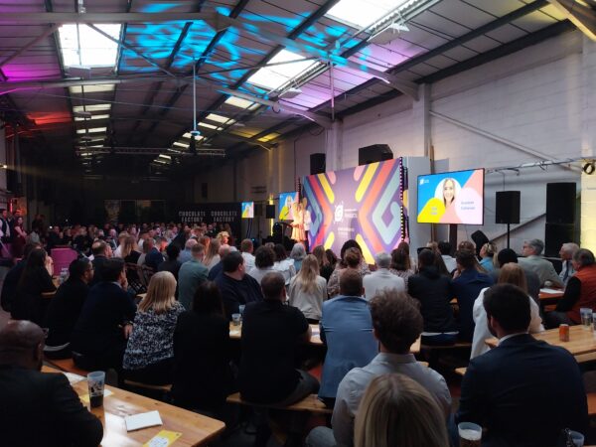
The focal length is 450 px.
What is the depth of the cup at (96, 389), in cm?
207.0
